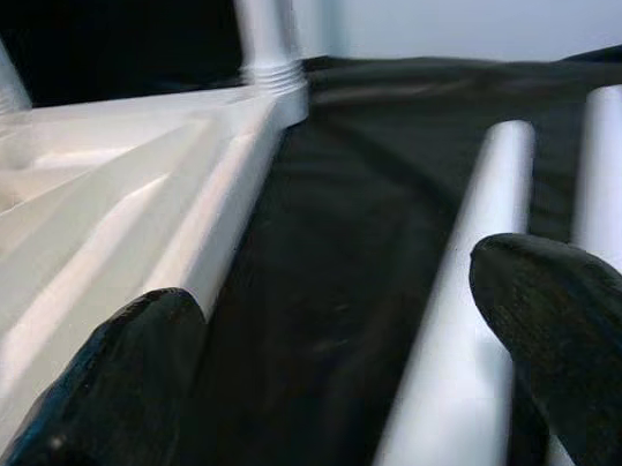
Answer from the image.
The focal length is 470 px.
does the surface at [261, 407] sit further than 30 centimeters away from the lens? nope
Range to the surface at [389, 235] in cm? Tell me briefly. Somewhere near 30.5 centimeters.
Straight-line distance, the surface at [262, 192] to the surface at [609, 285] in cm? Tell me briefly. Looks like 29.4 centimeters.
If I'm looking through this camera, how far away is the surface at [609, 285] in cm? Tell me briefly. Somewhere near 7.3 centimeters.
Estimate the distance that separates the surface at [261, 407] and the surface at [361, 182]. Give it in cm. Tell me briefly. Just about 21.4 centimeters.
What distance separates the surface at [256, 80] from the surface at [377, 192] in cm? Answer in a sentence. It comes to 16.5 centimeters.
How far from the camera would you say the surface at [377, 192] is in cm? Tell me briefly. Depth: 35.3 centimeters.
